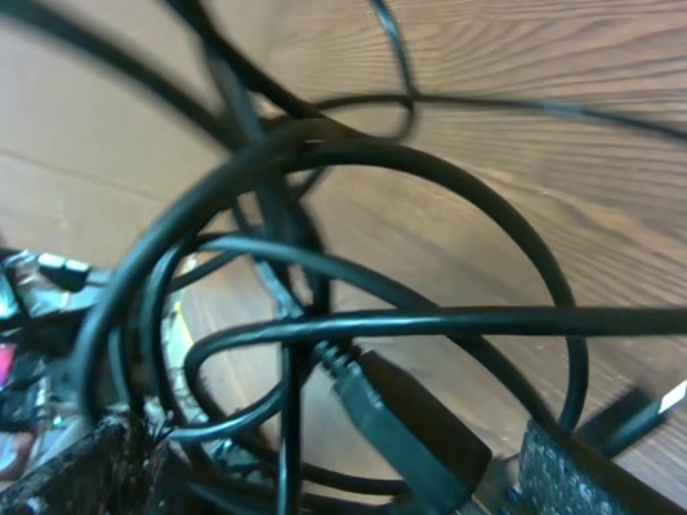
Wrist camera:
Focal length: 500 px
Prompt: Which one's further back, pixel column 497, row 16 or pixel column 60, row 79? Answer in a sentence.
Response: Between pixel column 497, row 16 and pixel column 60, row 79, the one lying at greater depth is pixel column 60, row 79.

Prompt: How much distance separates the camera from pixel column 684, row 358? Round it. Tell me briefly.
Response: Pixel column 684, row 358 sits 25 cm from the camera.

Prompt: I'm checking: pixel column 540, row 59 further than 60 cm from the camera? Write 1 for yes and 0 for no.
Response: 0

Prompt: Can you tell me whether pixel column 258, row 25 or pixel column 369, row 223 is closer to the camera? Answer in a sentence.
Response: Of pixel column 258, row 25 and pixel column 369, row 223, the one in front from the camera's view is pixel column 369, row 223.

Prompt: I'd like the distance from the camera to pixel column 103, row 489. Round it. Answer in a sentence.
Response: In this image, the depth of pixel column 103, row 489 is roughly 7 cm.

Prompt: Let me check the distance from pixel column 369, row 223 to pixel column 540, row 59. Round it. Reply in plain English.
Response: Straight-line distance, pixel column 369, row 223 to pixel column 540, row 59: 21 cm.

